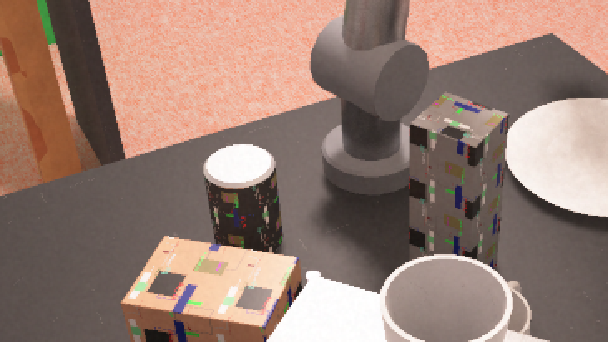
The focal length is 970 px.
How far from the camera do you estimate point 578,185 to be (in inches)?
44.83

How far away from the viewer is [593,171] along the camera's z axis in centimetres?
115.8

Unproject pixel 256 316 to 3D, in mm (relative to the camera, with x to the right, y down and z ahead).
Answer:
(-44, 137, 925)

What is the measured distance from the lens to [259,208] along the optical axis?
1.034m

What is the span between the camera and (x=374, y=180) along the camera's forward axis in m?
1.137

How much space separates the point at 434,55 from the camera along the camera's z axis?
279.4 centimetres

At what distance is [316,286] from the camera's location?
2.175ft

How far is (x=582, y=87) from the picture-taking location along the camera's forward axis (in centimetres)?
131.7

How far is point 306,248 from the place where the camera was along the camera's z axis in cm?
108.9

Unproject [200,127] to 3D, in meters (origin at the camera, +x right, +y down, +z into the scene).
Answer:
(-0.261, -0.112, 2.570)

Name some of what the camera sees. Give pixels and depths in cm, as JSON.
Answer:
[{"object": "plate", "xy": [605, 158], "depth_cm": 117.7}, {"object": "can", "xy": [245, 198], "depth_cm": 102.0}, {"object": "box", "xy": [210, 301], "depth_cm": 94.6}]
